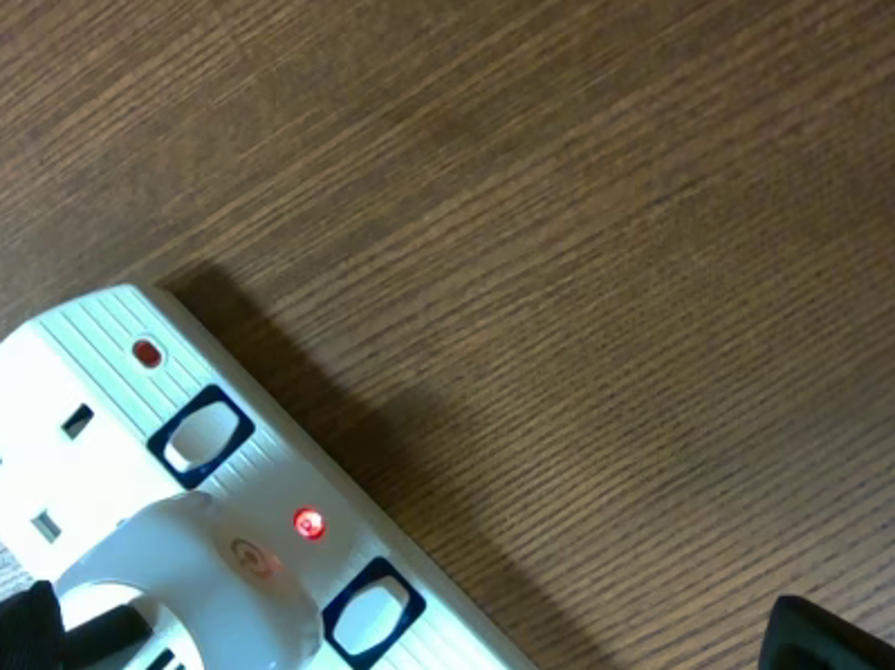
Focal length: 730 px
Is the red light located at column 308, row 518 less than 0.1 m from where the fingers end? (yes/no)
Yes.
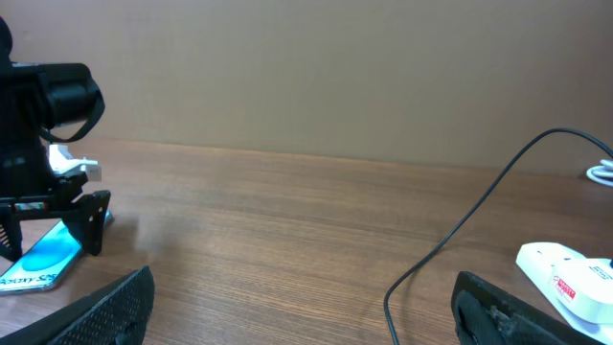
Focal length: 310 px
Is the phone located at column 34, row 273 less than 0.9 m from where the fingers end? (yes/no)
Yes.
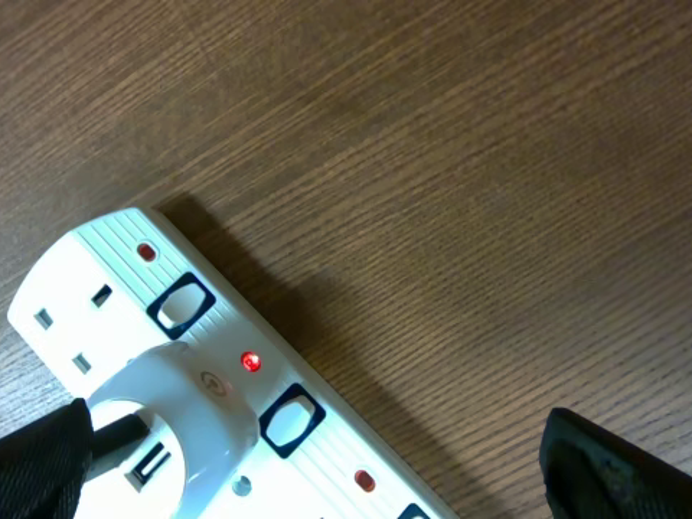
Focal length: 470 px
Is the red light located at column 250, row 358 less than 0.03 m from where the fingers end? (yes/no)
No.
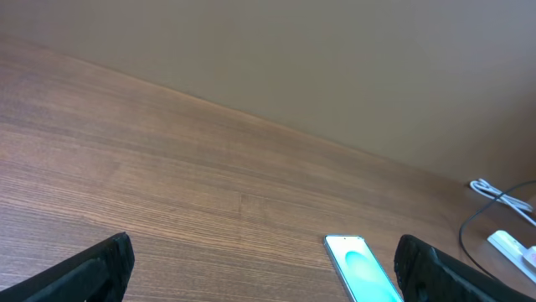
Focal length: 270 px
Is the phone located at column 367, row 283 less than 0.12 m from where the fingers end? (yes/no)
No.
